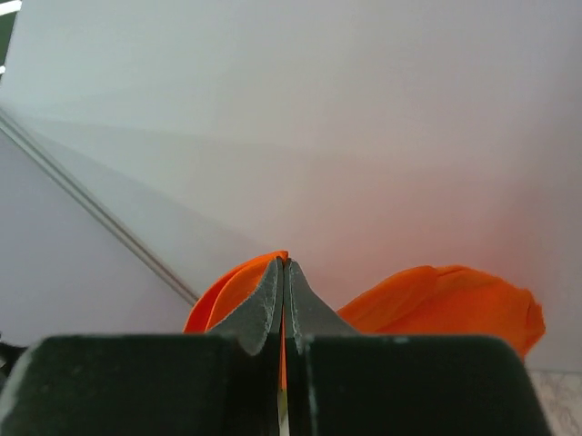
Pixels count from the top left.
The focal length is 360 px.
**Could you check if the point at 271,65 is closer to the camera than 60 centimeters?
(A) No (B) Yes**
(B) Yes

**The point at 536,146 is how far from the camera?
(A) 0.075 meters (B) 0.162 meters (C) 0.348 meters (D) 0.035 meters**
(C) 0.348 meters

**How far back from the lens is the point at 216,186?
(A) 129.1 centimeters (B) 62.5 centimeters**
(B) 62.5 centimeters

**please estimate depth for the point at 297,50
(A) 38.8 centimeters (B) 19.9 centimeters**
(A) 38.8 centimeters

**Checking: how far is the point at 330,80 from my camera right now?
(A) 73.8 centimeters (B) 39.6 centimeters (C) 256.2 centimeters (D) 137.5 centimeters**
(B) 39.6 centimeters

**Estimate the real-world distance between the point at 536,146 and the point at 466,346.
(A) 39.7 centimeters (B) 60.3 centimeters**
(A) 39.7 centimeters

